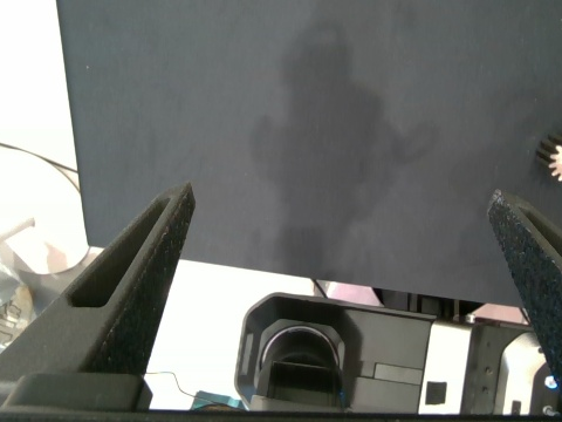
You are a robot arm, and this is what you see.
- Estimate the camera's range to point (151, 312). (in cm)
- That's 9.4 centimeters.
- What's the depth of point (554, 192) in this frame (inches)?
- About 13.4 inches from the camera.
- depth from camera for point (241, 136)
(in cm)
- Roughly 35.7 centimeters from the viewpoint.
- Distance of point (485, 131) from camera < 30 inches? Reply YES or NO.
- YES
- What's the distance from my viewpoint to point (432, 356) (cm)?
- Roughly 45.5 centimeters from the viewpoint.
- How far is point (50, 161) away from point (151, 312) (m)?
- Somewhere around 1.267 meters.
